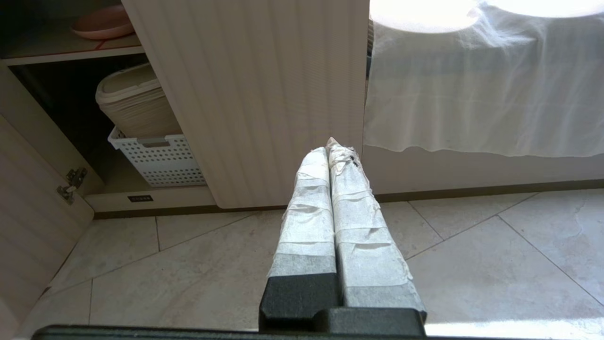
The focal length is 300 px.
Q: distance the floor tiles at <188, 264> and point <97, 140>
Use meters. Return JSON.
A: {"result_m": 0.648}
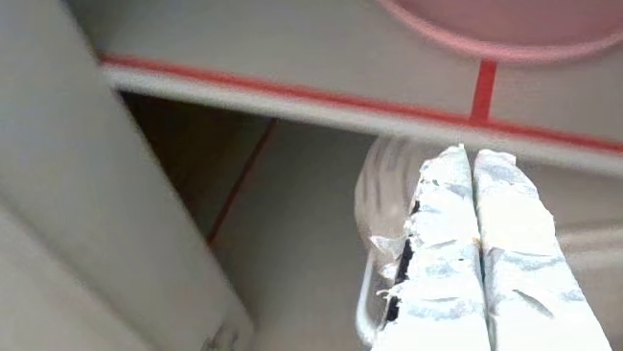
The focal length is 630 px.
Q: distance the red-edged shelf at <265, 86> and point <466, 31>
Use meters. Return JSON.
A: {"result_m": 0.120}
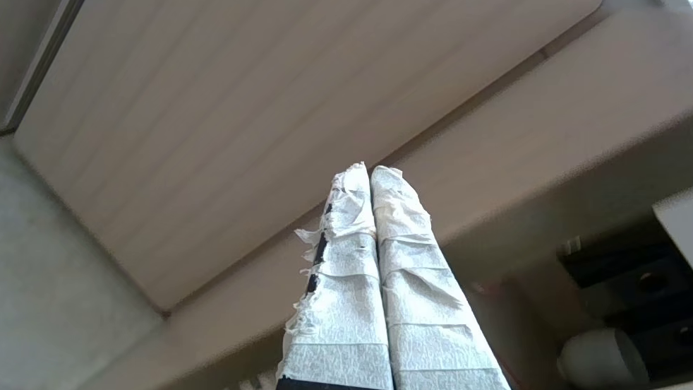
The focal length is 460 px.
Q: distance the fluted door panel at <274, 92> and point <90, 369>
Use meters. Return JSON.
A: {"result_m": 0.577}
